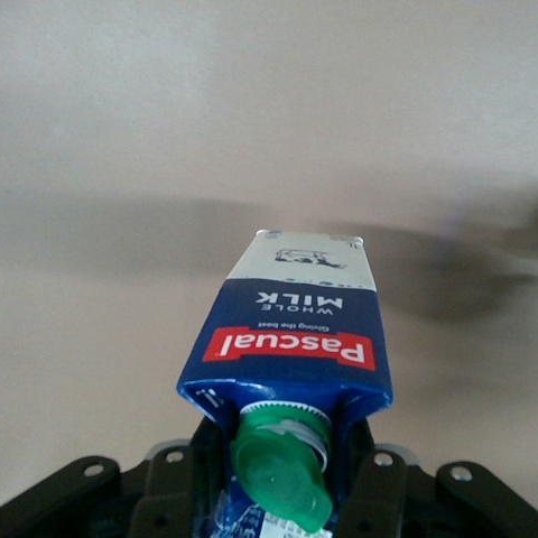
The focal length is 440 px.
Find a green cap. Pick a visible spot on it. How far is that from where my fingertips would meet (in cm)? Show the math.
Where the fingertips would meet: pixel (287, 438), depth ≈ 16.4 cm
Green cap: pixel (278, 471), depth ≈ 12.7 cm
Ahead = object depth - fingertip depth = 12.7 - 16.4 = -3.7 cm
Right of the fingertips ≈ 0.0 cm
Down from the fingertips ≈ -0.4 cm
Distance = √(ahead² + right² + down²) = √((-3.7)² + 0.0² + (-0.4)²) = 3.7 cm
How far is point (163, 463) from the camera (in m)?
0.113
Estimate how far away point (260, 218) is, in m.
0.448
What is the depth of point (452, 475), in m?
0.108
